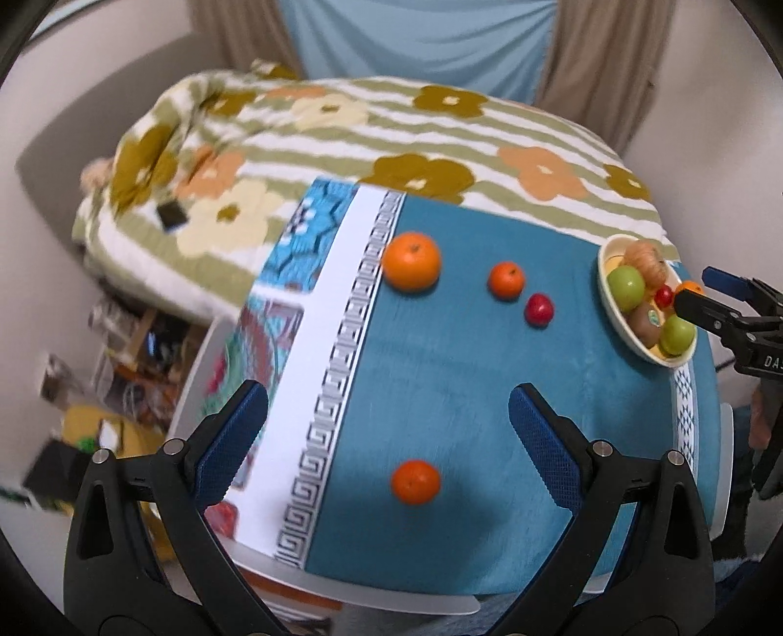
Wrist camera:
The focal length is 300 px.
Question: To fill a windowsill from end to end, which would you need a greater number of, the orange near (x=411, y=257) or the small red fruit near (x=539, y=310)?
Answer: the small red fruit

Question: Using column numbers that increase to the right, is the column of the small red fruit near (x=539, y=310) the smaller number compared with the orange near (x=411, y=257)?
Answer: no

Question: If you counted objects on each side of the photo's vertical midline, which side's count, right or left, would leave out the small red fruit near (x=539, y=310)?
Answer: left

